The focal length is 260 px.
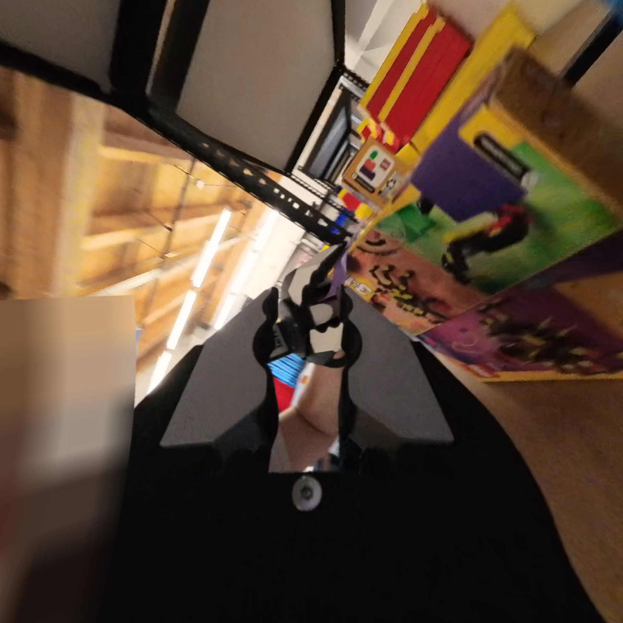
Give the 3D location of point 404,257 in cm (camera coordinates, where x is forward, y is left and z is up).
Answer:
(15.5, -5.5, 3.2)

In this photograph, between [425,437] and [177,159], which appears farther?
[177,159]

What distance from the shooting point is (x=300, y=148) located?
1529 millimetres

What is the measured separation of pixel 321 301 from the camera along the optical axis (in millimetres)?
260

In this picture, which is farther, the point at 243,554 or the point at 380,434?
the point at 380,434

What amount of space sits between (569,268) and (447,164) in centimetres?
7.1

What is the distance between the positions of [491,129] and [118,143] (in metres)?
3.100

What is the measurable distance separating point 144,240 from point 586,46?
14.198 ft

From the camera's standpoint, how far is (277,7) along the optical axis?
2.191ft

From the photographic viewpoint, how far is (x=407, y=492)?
0.165ft

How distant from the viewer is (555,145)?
0.088m

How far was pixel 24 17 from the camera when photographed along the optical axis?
28.7cm

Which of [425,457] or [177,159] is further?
[177,159]

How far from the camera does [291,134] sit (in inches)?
52.75

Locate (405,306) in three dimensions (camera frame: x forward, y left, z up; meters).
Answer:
(0.191, -0.069, 0.003)

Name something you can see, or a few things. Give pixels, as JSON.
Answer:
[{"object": "tape strip", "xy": [338, 279]}]

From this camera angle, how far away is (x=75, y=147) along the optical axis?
1.568m

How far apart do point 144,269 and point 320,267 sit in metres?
4.606
